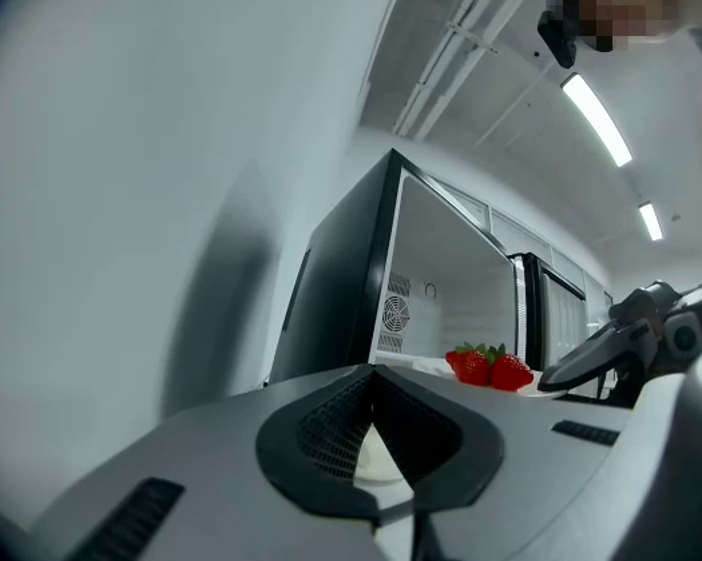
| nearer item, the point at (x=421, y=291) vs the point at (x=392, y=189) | The point at (x=392, y=189) |
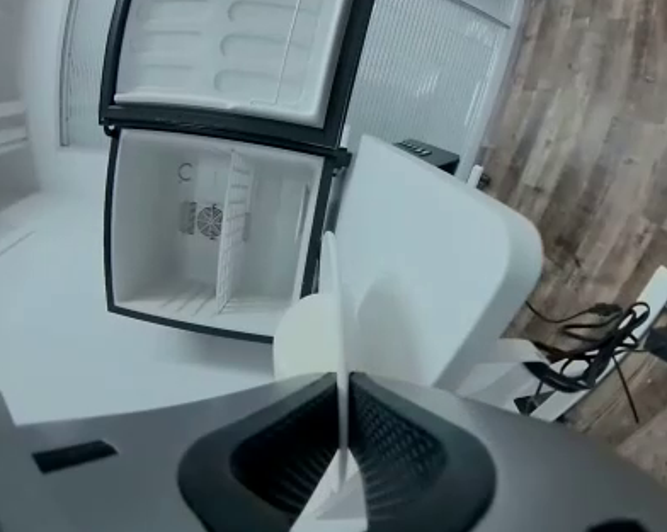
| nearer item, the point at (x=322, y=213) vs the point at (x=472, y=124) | The point at (x=322, y=213) |
